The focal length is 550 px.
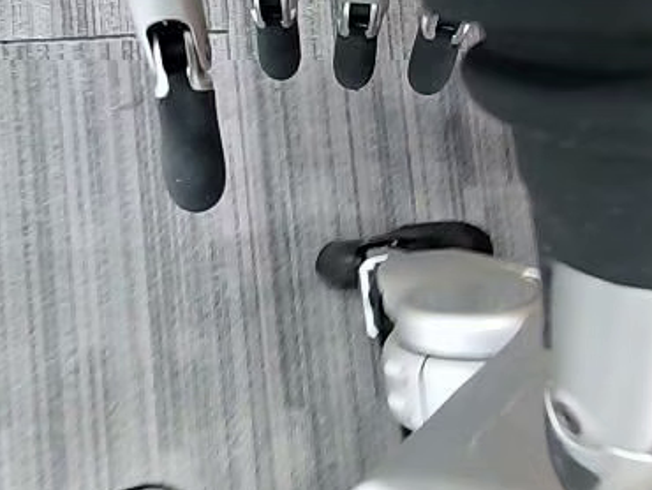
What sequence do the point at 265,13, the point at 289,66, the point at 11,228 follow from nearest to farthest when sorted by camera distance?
1. the point at 265,13
2. the point at 289,66
3. the point at 11,228

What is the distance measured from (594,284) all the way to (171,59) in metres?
0.099

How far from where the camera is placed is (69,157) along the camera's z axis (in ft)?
1.843

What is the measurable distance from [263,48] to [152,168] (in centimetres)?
41.4

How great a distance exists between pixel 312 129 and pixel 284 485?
0.369 m

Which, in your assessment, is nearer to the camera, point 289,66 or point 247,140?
point 289,66

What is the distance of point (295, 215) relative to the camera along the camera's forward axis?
0.582 meters

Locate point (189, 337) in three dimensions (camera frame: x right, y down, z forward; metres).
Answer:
(-0.140, 0.095, 0.573)

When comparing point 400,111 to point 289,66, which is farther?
point 400,111

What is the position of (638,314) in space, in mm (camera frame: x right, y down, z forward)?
(36, 8, 66)

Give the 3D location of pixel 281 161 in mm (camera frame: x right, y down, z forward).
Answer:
(-48, -89, 581)

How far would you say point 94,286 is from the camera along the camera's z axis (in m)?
0.565

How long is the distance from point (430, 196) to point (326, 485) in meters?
0.318

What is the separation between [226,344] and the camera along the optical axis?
57.6 centimetres

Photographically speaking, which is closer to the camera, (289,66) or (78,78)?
(289,66)

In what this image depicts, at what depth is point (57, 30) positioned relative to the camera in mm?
559

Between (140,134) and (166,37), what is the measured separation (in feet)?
1.573

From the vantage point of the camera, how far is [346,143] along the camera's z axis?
1.925ft

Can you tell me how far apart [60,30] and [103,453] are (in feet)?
1.427

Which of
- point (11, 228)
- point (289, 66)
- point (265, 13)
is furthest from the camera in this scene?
point (11, 228)

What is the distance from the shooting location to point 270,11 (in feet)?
0.560

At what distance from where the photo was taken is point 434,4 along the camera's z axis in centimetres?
6.2

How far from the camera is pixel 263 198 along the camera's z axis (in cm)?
57.9
